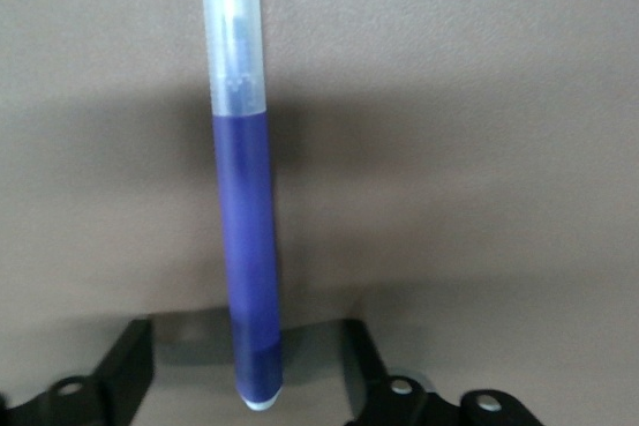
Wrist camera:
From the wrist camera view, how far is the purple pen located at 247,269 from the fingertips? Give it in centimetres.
4.5 centimetres.

